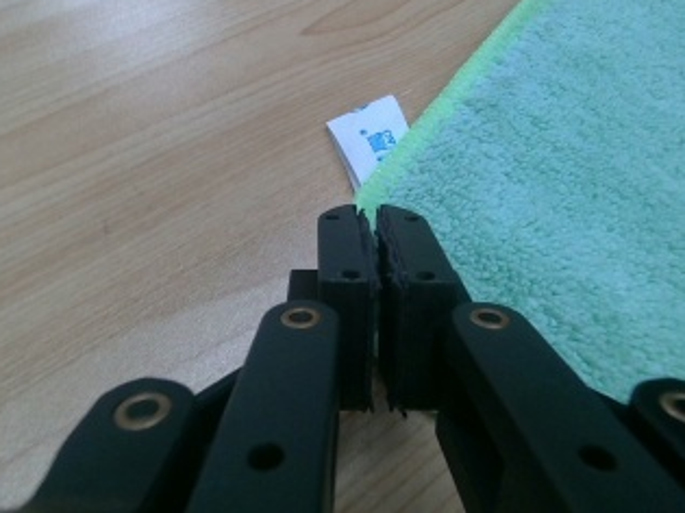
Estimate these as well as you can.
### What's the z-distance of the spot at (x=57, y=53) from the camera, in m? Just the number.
0.134

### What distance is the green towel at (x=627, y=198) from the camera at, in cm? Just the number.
12.0

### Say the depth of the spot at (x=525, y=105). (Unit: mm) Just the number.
134

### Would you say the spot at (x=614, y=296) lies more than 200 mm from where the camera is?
no

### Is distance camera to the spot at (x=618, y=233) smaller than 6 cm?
no

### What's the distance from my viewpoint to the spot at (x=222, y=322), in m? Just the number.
0.105

